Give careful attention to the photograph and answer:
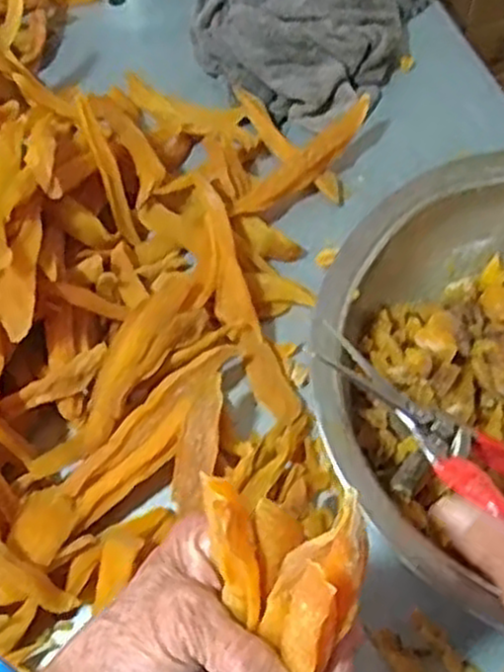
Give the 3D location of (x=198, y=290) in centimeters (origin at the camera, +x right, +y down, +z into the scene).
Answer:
(-3.5, -2.9, 50.4)

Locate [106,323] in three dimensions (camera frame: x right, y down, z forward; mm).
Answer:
(-98, -8, 520)

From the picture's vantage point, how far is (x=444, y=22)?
67.5 cm

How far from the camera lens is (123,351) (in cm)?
46.7

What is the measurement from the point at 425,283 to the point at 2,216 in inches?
10.46

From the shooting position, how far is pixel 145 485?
44.3 centimetres

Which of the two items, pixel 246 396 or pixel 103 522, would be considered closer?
pixel 103 522

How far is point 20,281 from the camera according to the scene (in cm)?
45.6

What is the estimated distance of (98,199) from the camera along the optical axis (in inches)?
21.59

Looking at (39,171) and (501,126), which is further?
(501,126)

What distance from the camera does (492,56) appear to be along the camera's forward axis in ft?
4.749

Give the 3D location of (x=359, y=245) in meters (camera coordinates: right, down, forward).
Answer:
(0.062, -0.052, 0.451)

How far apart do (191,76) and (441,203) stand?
28.3 centimetres

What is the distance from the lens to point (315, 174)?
0.578 metres

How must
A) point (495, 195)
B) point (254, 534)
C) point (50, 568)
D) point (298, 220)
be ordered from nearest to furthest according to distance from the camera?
point (254, 534) → point (50, 568) → point (495, 195) → point (298, 220)

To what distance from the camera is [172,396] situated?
462 mm

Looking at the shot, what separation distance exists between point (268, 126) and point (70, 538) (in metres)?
0.352

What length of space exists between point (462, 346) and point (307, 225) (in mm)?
165

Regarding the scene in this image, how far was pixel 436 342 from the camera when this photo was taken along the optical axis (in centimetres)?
47.0

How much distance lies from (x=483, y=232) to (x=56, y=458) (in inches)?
11.83

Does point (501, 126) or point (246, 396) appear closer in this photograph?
point (246, 396)

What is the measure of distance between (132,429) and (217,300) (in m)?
0.111

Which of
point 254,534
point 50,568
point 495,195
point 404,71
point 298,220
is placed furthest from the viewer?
point 404,71
